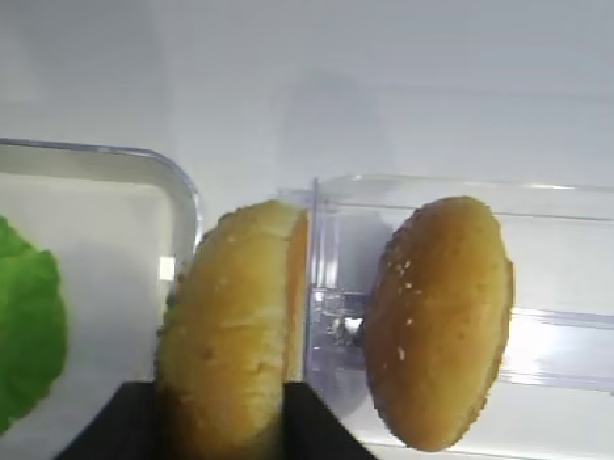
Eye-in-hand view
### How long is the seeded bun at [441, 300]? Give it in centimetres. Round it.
9

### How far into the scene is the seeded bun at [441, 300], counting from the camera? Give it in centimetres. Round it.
21

